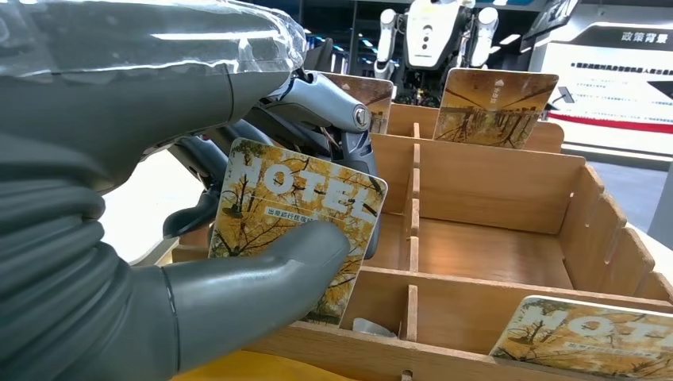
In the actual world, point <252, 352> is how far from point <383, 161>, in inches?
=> 4.7 inches
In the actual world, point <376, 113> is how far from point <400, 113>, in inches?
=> 1.0 inches
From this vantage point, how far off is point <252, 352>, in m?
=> 0.109 metres
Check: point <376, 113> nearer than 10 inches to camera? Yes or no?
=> yes
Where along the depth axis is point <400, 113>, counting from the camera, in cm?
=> 20.3 centimetres
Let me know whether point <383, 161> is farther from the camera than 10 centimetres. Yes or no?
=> yes
